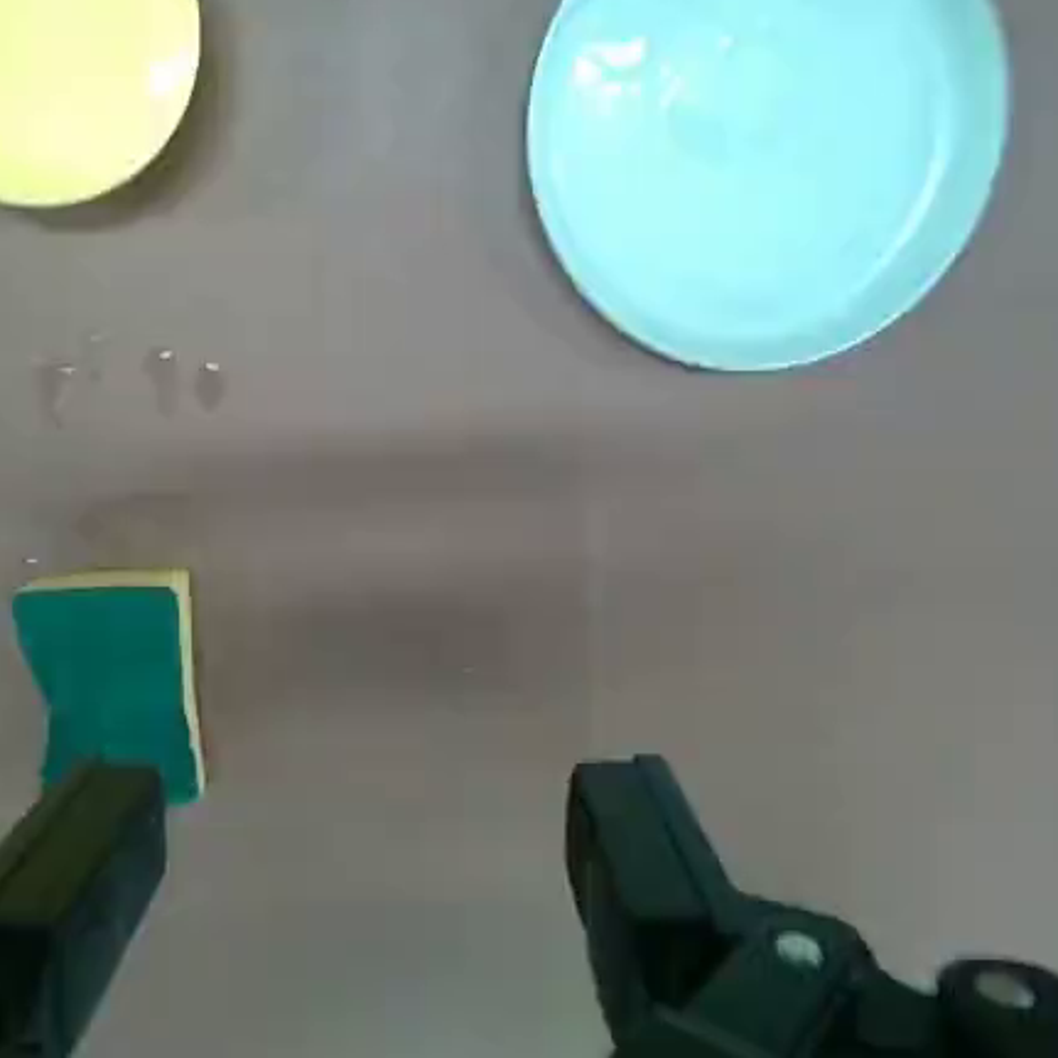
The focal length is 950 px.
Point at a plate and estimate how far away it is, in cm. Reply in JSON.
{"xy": [772, 94], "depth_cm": 37.3}
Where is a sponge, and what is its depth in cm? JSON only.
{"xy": [106, 634], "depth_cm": 38.8}
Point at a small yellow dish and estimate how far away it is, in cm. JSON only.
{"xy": [23, 13], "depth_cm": 35.5}
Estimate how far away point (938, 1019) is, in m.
0.09
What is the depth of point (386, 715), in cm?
43.3
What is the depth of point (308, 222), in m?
0.38
